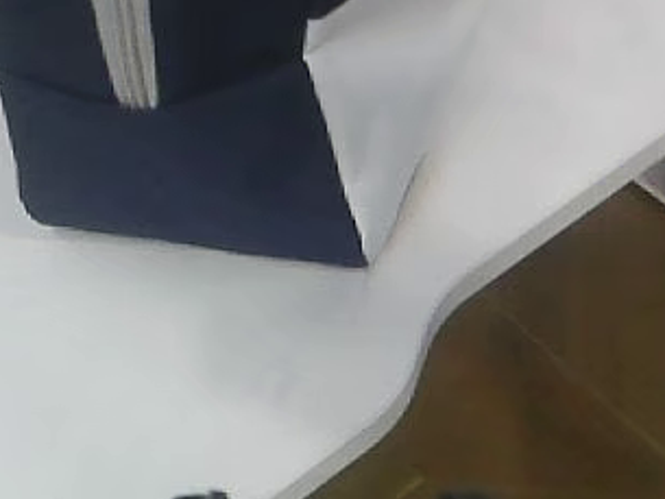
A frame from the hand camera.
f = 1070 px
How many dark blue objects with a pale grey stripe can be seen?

There is one dark blue object with a pale grey stripe.

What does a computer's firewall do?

It monitors network traffic and blocks connections that aren't allowed.

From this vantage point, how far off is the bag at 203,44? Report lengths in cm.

31.2

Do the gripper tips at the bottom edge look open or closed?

Open, with a gap between them

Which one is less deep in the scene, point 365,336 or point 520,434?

point 365,336

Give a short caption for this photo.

Navy item on a white tabletop

